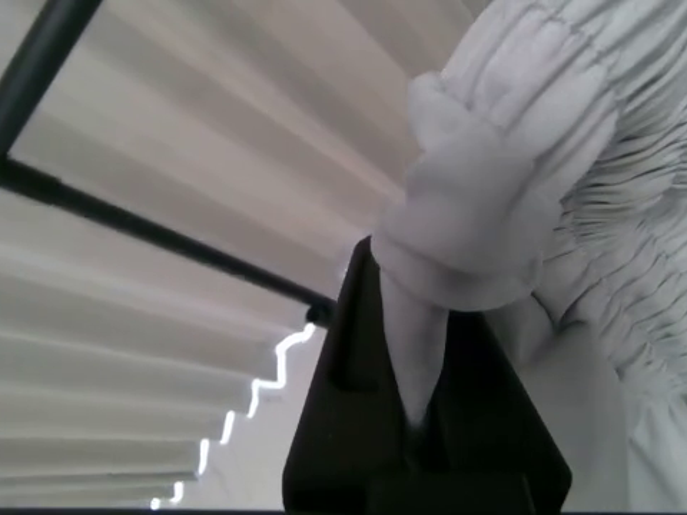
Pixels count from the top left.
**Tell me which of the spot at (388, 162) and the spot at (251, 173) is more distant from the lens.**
I think the spot at (388, 162).

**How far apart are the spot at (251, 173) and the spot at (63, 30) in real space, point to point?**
Around 2.8 ft.

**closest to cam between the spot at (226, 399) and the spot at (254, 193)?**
Should be the spot at (254, 193).

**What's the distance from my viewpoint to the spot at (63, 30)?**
1.0 ft, roughly.

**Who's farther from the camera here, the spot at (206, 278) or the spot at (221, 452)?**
The spot at (221, 452).

